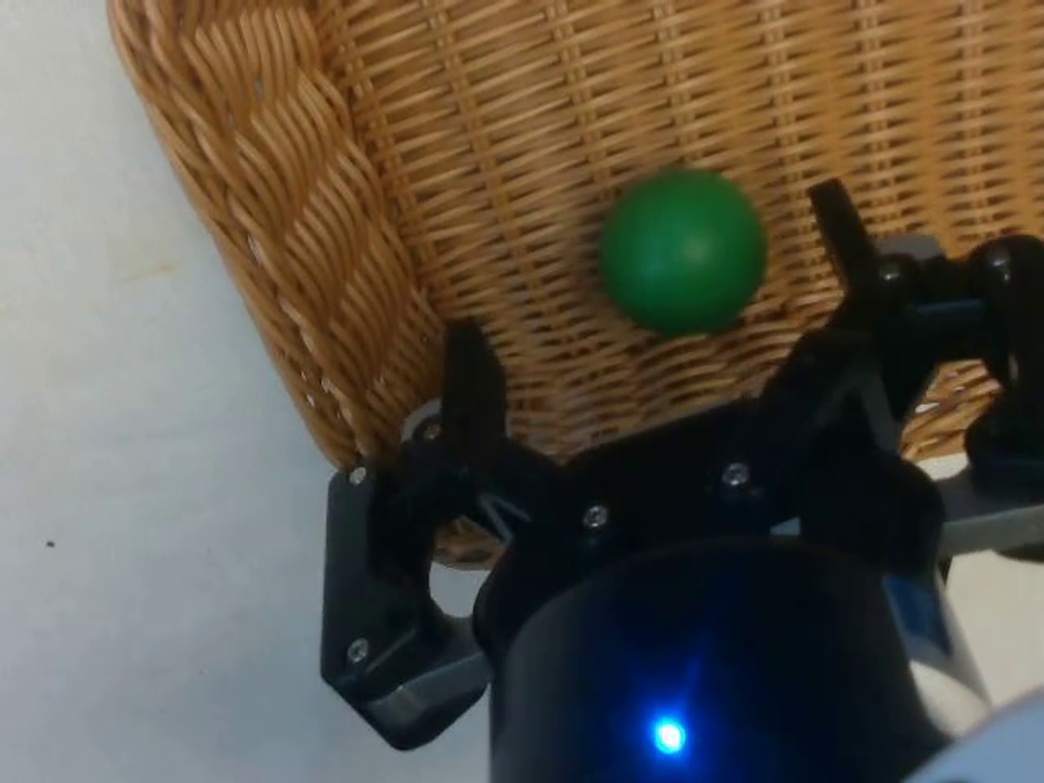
To fit around the green ball seen at (682, 237), the fingers should spread 4.3 cm.
The green ball seen at (682, 237) lies at roughly 25.0 cm from the camera.
